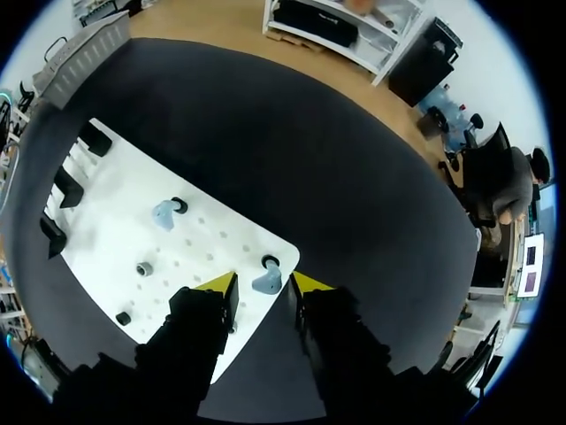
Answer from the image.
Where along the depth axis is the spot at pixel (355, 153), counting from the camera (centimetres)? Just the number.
17.2

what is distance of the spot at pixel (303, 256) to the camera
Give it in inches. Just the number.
5.8

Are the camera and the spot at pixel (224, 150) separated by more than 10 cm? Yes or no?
Yes.

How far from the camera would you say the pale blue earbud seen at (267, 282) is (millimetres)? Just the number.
105

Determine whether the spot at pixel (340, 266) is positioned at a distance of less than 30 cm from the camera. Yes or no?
Yes.

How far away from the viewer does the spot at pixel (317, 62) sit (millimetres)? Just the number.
1205

